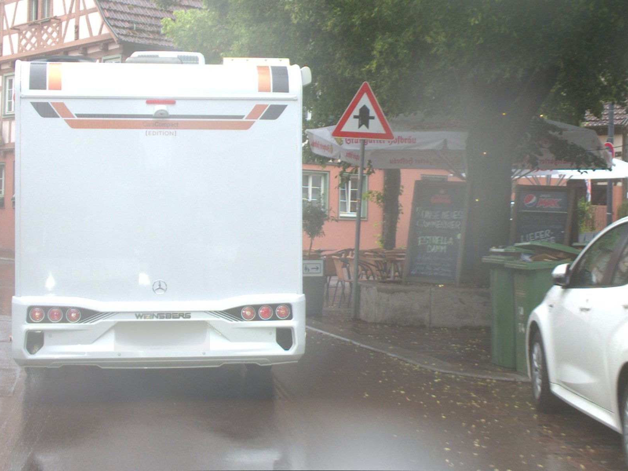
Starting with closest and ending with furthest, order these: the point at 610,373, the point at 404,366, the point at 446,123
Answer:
1. the point at 610,373
2. the point at 404,366
3. the point at 446,123

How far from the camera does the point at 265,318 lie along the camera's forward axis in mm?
10108

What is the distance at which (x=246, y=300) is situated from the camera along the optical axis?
33.2ft

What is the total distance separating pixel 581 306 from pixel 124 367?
3.35 m

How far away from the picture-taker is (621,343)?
789cm

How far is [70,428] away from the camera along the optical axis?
32.0 feet

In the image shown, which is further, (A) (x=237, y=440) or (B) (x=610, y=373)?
(A) (x=237, y=440)

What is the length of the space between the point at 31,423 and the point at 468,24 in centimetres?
604

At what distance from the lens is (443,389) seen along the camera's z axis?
11.2 metres

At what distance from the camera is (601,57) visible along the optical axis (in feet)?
48.3

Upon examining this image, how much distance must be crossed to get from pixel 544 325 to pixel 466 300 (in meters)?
6.52

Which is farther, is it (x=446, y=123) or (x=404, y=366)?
(x=446, y=123)

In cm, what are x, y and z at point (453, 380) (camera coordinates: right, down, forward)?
(122, 126, 1181)

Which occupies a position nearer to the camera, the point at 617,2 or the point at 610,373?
the point at 610,373

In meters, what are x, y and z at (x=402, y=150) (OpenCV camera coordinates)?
(1.23, -1.19, 18.79)

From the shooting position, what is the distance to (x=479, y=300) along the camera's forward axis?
1608 centimetres

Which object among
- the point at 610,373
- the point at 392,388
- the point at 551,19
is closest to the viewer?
the point at 610,373

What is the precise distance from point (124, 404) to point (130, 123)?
2086 millimetres

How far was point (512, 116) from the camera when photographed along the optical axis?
17418 mm

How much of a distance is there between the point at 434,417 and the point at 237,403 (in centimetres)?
147

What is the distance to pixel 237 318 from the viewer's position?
32.8ft

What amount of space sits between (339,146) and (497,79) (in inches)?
186

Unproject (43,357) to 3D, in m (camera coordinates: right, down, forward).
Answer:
(-1.98, 0.89, 9.84)
